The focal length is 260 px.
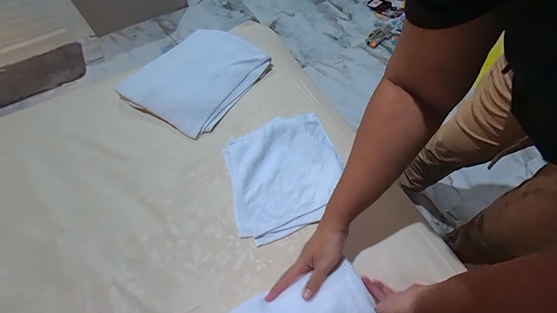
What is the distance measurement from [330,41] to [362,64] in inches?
10.29

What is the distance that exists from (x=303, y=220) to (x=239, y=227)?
0.423ft

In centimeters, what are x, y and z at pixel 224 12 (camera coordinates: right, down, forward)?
(-36.4, -96.9, 177.8)

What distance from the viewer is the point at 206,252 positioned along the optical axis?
1.685 ft

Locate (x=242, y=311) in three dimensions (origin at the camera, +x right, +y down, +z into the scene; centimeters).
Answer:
(-5.5, 23.9, 40.8)

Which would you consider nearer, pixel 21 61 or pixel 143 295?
pixel 143 295

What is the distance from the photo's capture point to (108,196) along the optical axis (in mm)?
591

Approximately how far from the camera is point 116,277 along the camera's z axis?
50.0 cm

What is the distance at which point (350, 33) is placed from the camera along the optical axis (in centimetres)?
154.0

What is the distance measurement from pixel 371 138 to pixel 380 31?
1.401 m

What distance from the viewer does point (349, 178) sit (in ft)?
1.271

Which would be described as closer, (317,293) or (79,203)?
(317,293)

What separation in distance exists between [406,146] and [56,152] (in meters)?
1.129

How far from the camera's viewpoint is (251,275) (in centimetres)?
49.0

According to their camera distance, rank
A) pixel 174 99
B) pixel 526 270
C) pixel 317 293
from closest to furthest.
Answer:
1. pixel 526 270
2. pixel 317 293
3. pixel 174 99

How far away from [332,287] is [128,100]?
663mm

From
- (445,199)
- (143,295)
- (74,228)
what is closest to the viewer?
(143,295)

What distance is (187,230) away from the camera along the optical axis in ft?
1.759

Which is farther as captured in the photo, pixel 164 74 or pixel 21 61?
pixel 21 61

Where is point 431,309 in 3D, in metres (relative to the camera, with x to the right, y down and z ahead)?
(0.204, 0.205, 0.351)

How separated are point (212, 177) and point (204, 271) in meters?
0.197

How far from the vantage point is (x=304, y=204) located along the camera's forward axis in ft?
1.774

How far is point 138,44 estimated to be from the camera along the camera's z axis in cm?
160.6
